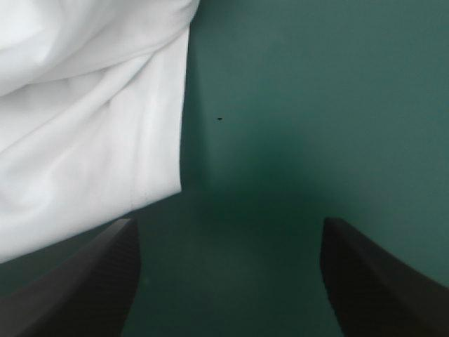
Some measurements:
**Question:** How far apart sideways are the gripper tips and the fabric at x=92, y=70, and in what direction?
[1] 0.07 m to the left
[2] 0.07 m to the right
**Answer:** 1

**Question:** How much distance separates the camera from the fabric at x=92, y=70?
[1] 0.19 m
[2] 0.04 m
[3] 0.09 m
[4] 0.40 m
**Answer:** 1

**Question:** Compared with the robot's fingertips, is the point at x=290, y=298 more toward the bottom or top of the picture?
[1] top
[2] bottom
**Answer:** 2

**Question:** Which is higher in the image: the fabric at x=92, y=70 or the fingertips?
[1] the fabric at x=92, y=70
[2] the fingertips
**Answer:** 1

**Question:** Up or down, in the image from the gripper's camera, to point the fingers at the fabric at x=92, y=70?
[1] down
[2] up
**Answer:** 2

